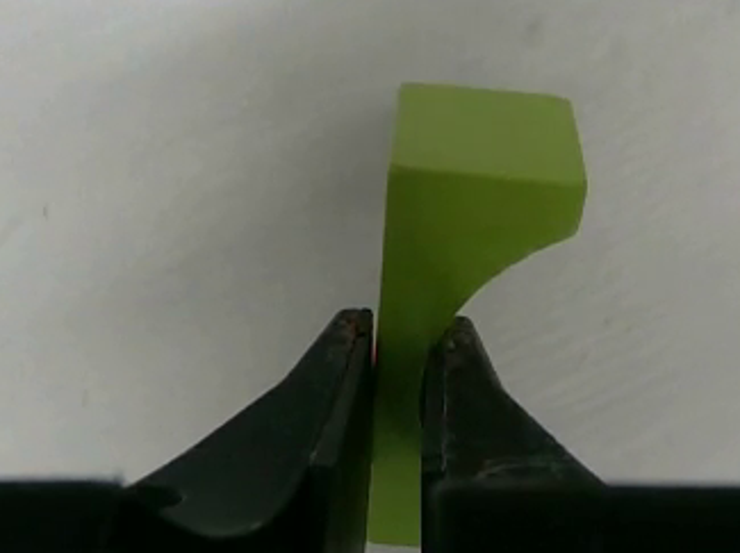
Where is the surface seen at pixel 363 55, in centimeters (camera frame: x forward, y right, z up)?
(17.4, -0.1, 4.3)

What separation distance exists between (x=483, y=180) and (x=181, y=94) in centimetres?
8.5

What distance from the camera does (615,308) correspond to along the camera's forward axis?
0.20 meters

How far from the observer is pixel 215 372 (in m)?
0.20

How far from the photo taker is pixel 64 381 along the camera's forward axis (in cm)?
19.9

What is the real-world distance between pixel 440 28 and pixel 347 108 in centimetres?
2.4

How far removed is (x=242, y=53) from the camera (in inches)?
6.80

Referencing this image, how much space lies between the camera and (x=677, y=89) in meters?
0.18

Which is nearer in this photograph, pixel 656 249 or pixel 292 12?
pixel 292 12

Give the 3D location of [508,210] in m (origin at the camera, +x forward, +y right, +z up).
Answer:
(0.114, 0.018, 0.009)

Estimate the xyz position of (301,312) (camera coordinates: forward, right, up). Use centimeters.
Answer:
(19.5, -1.4, -0.8)

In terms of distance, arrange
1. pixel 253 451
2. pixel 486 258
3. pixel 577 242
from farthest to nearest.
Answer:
pixel 577 242 → pixel 486 258 → pixel 253 451

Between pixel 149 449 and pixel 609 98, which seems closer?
pixel 609 98

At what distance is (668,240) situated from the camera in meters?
0.19

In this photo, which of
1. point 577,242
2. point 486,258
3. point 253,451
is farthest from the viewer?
point 577,242

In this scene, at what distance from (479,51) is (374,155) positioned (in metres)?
0.03

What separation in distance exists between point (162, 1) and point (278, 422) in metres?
0.10

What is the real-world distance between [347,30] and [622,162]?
0.208ft

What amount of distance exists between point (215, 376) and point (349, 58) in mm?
76

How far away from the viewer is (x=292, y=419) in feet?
0.32

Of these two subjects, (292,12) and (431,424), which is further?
(292,12)

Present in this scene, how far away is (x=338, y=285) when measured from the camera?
0.19m

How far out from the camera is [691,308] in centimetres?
19.8
